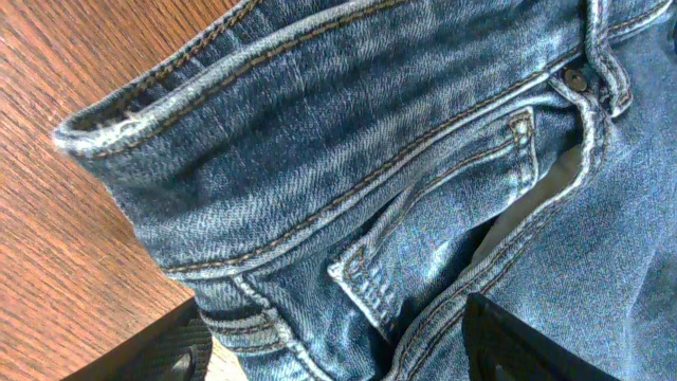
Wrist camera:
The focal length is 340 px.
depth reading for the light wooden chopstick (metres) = Not found
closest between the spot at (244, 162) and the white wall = Not visible
the small metal rivet at pixel (573, 77)–the spot at (505, 121) distance (metres) = 0.03
